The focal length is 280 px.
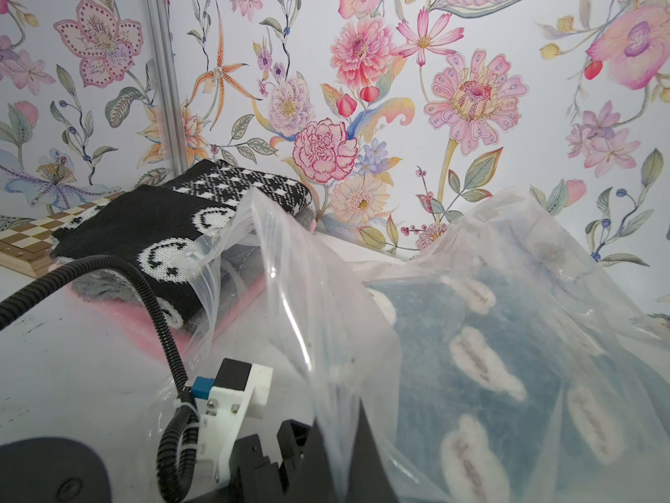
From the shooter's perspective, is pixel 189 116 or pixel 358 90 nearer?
pixel 358 90

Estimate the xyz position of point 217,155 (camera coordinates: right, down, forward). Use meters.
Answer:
(-0.312, -0.240, 0.744)

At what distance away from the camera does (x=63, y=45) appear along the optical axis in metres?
0.537

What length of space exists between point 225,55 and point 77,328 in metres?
0.574

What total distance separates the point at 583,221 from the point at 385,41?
0.444 metres

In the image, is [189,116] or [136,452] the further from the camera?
[189,116]

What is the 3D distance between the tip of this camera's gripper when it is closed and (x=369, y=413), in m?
0.102

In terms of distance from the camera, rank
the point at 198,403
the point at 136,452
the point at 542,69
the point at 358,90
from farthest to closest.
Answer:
the point at 358,90, the point at 542,69, the point at 136,452, the point at 198,403

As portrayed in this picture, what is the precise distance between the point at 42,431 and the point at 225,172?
37.9 centimetres

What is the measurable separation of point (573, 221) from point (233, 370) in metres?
0.559

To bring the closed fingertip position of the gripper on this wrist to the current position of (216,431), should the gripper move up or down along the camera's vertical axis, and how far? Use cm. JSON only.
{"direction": "down", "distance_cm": 6.9}

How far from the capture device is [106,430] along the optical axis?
10.56 inches

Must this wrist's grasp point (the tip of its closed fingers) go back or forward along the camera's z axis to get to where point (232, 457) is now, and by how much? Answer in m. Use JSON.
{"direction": "forward", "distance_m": 0.074}

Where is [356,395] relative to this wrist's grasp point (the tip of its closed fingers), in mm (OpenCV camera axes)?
(4, -7, -11)

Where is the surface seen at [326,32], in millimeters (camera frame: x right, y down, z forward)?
(-15, -390, 523)

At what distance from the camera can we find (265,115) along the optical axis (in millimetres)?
641

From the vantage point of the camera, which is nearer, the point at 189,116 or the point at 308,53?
the point at 308,53

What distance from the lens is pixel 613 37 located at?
36.8cm

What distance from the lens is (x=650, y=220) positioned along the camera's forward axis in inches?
16.70

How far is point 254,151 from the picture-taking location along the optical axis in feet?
2.262

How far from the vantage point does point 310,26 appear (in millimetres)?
530

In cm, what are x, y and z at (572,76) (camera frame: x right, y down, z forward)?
(35.2, -24.1, 40.2)

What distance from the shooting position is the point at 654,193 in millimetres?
410

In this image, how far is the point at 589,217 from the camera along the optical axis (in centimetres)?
45.8

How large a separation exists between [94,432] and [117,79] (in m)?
0.689

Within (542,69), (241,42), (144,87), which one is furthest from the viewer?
(144,87)

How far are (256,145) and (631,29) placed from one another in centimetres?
67.1
